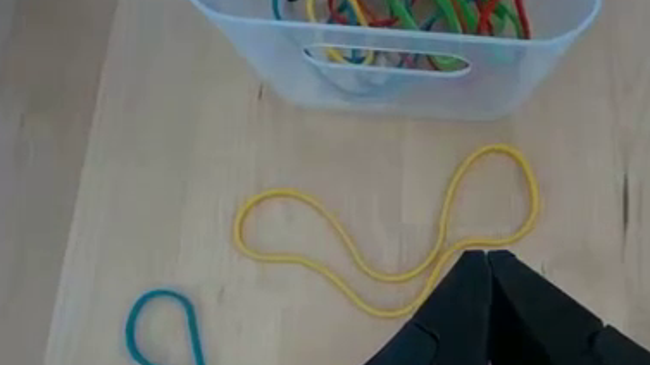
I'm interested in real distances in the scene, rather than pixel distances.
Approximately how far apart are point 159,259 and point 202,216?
25 millimetres

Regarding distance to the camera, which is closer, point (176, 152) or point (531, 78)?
point (531, 78)

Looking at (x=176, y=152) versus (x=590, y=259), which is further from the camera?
(x=176, y=152)

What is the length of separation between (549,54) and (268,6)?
142 millimetres

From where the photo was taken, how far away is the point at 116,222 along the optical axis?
0.835 feet

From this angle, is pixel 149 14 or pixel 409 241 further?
pixel 149 14

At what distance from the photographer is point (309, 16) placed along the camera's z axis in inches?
10.05

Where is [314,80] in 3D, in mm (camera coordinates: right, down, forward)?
(-3, -41, 229)

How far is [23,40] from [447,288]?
0.889ft

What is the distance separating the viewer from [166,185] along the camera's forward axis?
0.26 m

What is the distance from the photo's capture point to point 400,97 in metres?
0.24

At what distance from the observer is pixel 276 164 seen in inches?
9.93

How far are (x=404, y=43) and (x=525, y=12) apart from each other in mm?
96

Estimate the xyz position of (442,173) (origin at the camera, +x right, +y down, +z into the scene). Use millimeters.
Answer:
(52, -4, 240)

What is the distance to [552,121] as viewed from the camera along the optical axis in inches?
9.42

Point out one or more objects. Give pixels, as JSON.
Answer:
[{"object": "long yellow rubber band", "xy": [395, 279]}]

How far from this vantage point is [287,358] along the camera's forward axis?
22.7 cm

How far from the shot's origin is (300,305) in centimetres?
23.3
